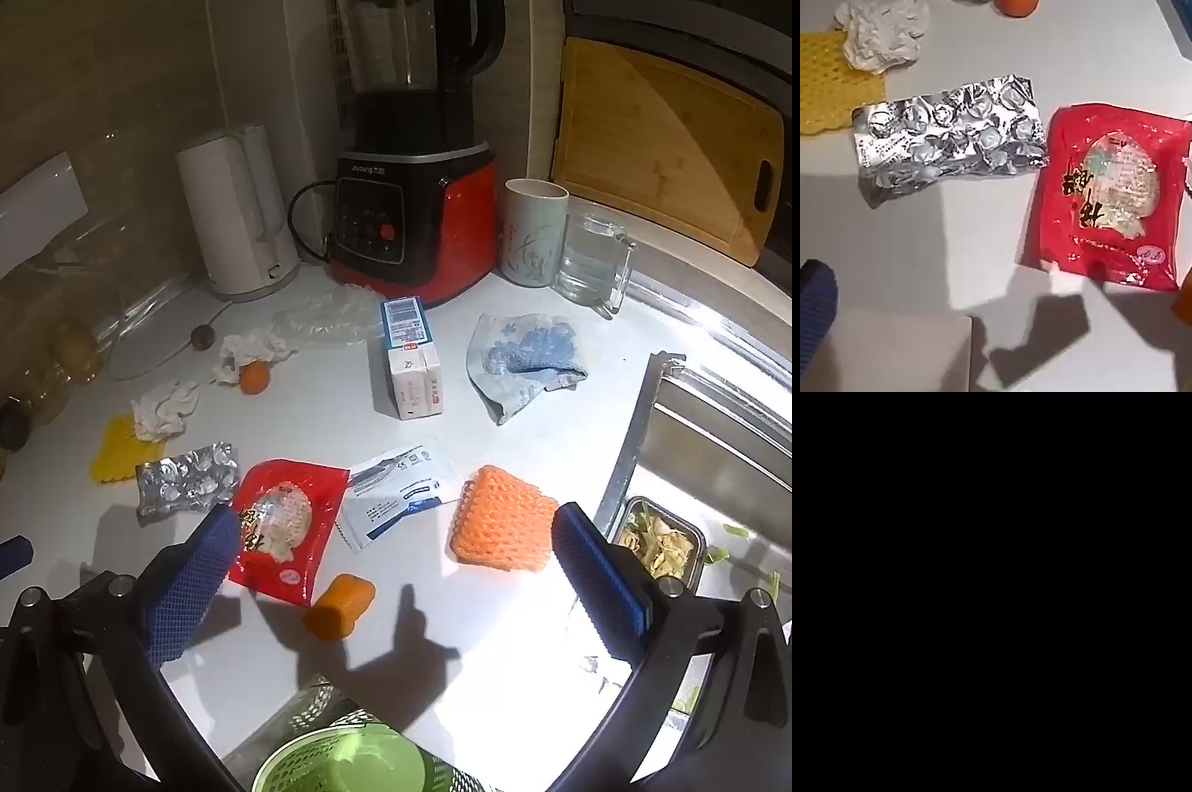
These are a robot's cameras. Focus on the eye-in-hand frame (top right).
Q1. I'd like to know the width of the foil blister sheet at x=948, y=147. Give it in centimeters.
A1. 5.6

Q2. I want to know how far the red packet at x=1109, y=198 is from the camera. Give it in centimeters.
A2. 27.5

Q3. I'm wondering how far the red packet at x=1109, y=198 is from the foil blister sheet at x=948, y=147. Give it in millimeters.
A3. 106

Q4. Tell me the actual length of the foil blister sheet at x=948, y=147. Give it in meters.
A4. 0.122

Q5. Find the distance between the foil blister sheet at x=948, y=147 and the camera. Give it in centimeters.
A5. 28.5

